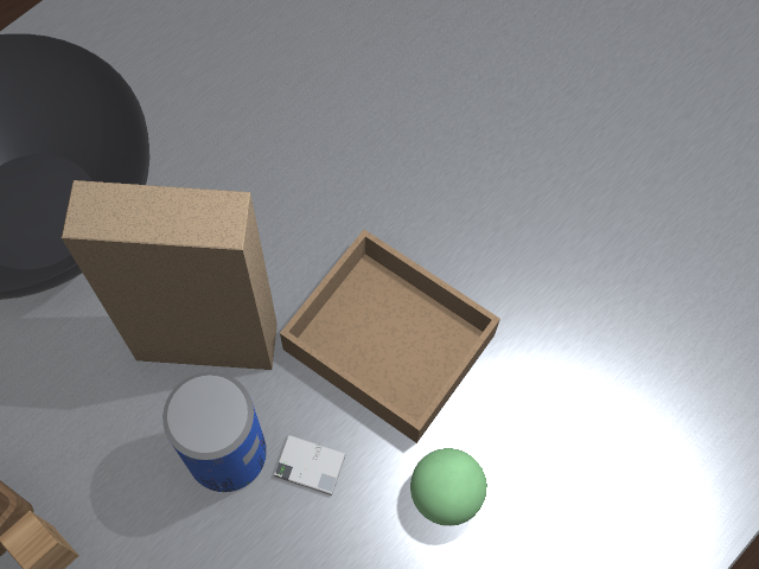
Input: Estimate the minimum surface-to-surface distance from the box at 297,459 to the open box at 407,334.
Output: about 4.3 cm
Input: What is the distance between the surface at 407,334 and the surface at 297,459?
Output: about 14.4 cm
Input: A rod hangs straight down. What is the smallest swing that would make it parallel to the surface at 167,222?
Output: about 90°
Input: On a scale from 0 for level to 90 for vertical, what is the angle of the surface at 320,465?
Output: about 0°
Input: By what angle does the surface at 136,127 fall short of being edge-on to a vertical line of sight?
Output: about 21°
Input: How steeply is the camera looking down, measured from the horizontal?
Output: about 67°
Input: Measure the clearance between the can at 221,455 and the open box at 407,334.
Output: about 6.7 cm
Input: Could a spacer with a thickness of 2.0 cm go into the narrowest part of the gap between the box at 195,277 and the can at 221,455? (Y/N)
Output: Y
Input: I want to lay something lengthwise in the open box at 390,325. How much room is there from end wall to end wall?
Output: about 13.1 cm
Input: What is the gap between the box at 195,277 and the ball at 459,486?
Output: about 15.0 cm
